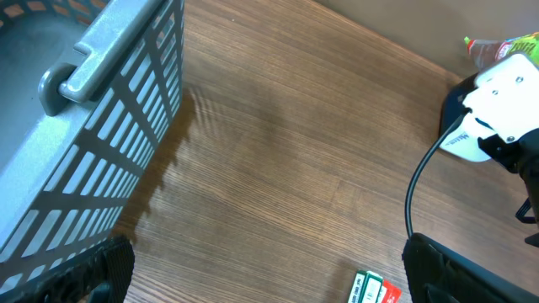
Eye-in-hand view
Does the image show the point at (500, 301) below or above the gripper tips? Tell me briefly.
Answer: In the image, the point at (500, 301) is below the gripper tips.
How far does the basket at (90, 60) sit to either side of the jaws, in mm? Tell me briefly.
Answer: About 70 mm left.
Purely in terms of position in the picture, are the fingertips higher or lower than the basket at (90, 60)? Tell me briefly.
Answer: In the picture, the fingertips appear lower than the basket at (90, 60).
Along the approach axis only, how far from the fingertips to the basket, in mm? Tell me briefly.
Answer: Something like 41 mm.
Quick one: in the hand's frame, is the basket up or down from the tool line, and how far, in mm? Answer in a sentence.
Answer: Shift 58 mm up to line up.
